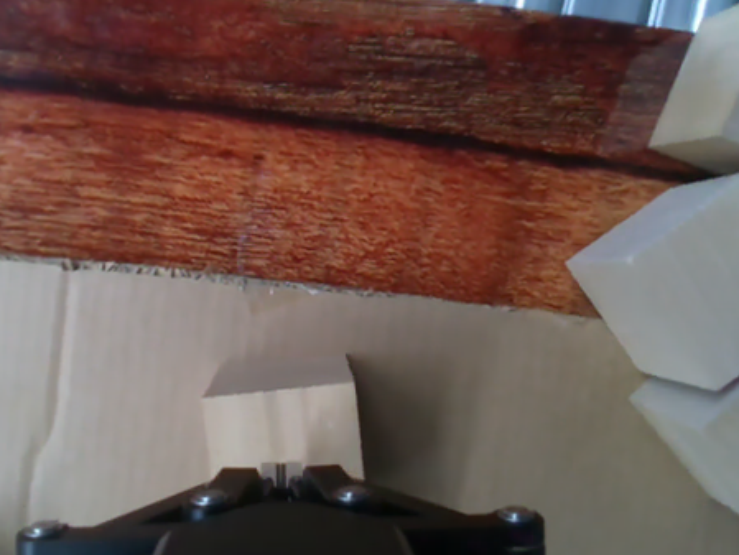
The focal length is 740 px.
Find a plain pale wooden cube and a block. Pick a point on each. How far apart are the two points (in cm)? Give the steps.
Plain pale wooden cube: pixel (280, 410), depth ≈ 28.0 cm
Block: pixel (697, 277), depth ≈ 28.2 cm
Offset in the image plane ≈ 16.5 cm
Depth offset = 28.2 - 28.0 = 0.2 cm
Distance = sqrt(offset in the image plane^2 + depth offset^2) = sqrt(16.5^2 + 0.2^2) = 16.5 cm
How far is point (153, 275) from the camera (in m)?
0.34
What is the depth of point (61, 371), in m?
0.34
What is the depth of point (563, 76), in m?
0.34
